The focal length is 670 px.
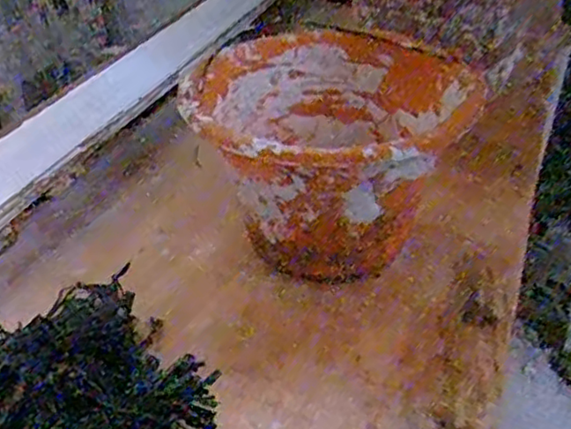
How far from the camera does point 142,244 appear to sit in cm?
66.6

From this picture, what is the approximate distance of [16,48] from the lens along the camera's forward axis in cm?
206.0

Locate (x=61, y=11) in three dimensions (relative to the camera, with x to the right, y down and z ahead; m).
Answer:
(-0.705, -0.636, 2.099)

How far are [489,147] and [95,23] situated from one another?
1797mm

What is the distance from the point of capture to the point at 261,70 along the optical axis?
0.663 metres

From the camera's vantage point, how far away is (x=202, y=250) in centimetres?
65.2

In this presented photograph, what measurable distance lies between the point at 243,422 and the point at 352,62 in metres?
0.376

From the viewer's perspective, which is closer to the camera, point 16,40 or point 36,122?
point 36,122

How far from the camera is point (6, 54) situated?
2.027 m

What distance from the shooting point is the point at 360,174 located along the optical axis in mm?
501

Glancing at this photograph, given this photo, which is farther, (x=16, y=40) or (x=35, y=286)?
(x=16, y=40)

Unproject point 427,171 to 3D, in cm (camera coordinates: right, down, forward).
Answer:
(12.0, -3.6, 57.0)

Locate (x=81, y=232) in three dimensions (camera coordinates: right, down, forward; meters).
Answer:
(-0.204, 0.018, 0.668)

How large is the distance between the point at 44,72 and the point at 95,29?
0.296m

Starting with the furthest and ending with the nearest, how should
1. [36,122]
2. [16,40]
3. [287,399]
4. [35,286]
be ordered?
[16,40] > [36,122] > [35,286] > [287,399]

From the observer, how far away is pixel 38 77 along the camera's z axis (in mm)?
2289

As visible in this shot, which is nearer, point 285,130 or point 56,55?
point 285,130

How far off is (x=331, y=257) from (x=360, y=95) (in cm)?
20.0

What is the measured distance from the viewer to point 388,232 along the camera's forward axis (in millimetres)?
564

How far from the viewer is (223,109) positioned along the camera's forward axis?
2.091 feet

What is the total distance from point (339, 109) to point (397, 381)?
0.303 meters

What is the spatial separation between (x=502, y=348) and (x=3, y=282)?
1.448 feet

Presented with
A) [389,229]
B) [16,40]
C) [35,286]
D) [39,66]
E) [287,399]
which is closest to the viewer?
[287,399]
